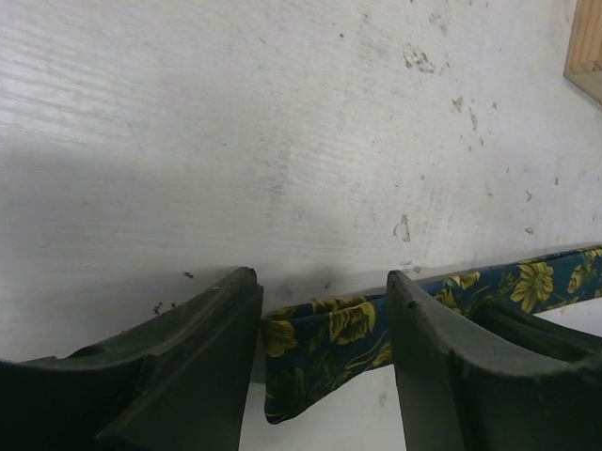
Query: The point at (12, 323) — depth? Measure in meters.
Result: 0.118 meters
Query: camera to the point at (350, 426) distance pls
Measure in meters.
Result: 0.195 meters
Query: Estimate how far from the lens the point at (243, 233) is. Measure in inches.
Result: 6.0 inches
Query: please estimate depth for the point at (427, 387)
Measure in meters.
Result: 0.071 meters
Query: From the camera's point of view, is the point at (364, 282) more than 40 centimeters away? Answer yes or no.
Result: No
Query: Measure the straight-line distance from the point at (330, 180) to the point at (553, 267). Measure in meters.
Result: 0.187 meters
